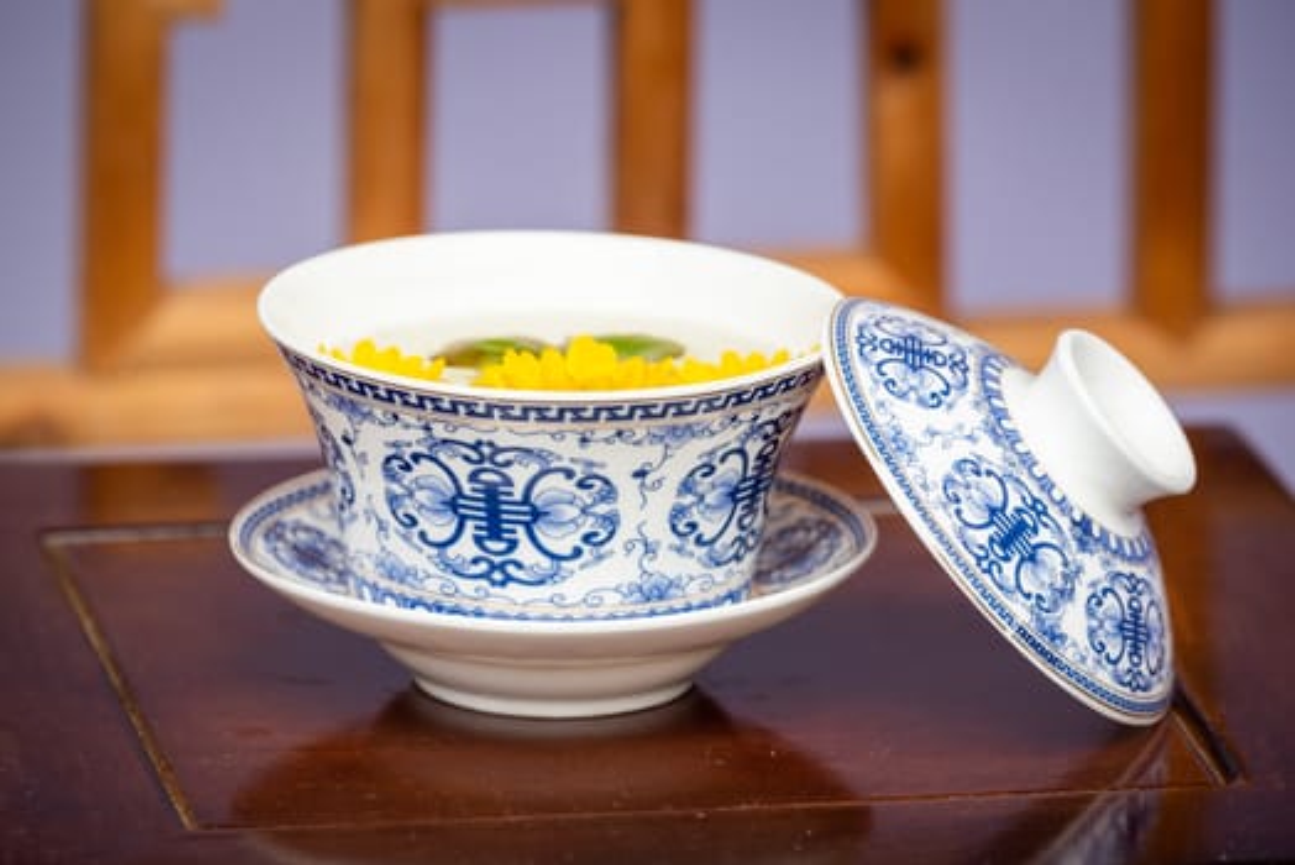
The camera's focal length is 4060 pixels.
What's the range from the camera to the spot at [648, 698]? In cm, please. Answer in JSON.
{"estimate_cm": 73.1}
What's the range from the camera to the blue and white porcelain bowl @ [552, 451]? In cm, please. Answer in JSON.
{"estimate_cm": 69.4}
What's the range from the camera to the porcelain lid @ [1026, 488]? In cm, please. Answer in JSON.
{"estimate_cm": 71.2}
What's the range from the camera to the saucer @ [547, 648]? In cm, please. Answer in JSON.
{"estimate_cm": 70.1}
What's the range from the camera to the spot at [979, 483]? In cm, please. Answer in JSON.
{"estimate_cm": 71.0}
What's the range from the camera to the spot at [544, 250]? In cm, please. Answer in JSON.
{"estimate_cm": 78.3}
